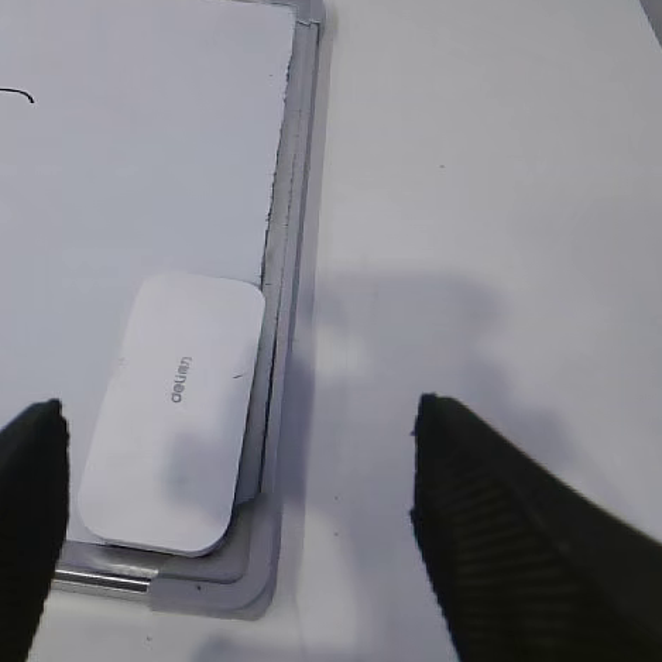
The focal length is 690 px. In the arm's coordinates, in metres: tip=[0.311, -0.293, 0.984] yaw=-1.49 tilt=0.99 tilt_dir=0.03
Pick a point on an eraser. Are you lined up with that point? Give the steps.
Eraser: pixel (171, 407)
Going straight down, the gripper lands at: (200, 601)
Offset right in the image: about -0.014 m
Offset up in the image: about 0.071 m
Image right, in the arm's axes = (cos(yaw), sin(yaw)) = (cos(-1.49), sin(-1.49)) = (0.081, -0.997)
Image up, in the arm's axes = (-sin(yaw), cos(yaw)) = (0.997, 0.081)
Move = offset right * image right + offset up * image up = -0.014 * (0.081, -0.997) + 0.071 * (0.997, 0.081) = (0.070, 0.020) m
Target = tip + move = (0.311, -0.293) + (0.070, 0.020) = (0.381, -0.273) m
Distance to move = sqrt(0.070^2 + 0.020^2) = 0.073 m
Lined up (within 0.02 m)? 0.073 >= 0.02, so no
